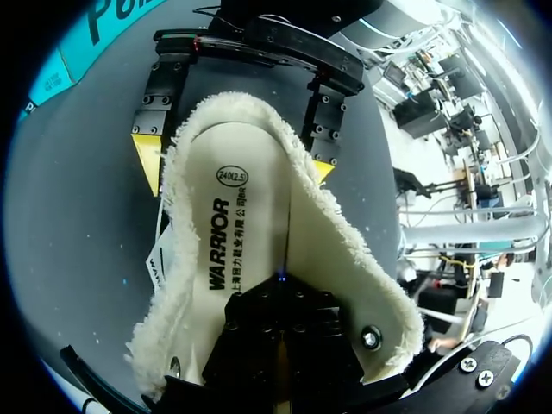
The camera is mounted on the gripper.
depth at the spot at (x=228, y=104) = 0.08 m
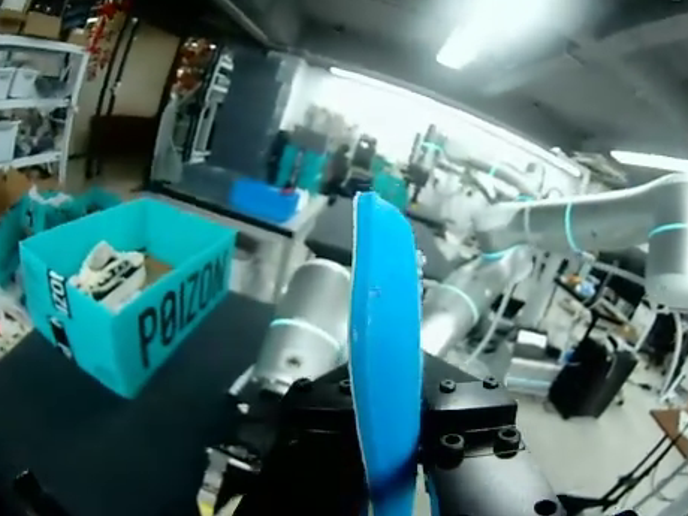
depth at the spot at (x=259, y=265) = 1.85 m
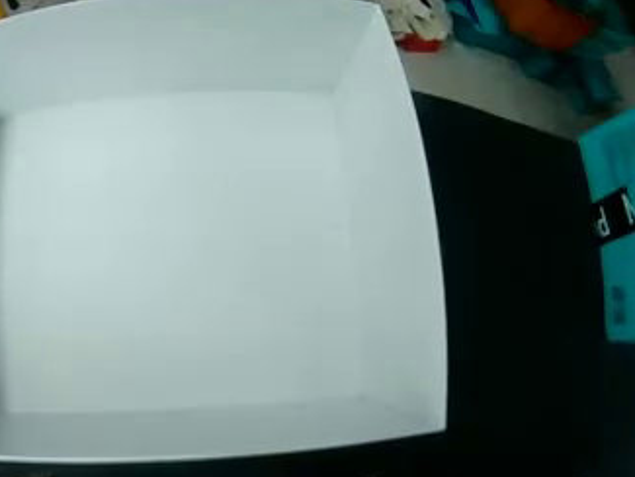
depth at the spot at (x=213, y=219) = 0.35 m
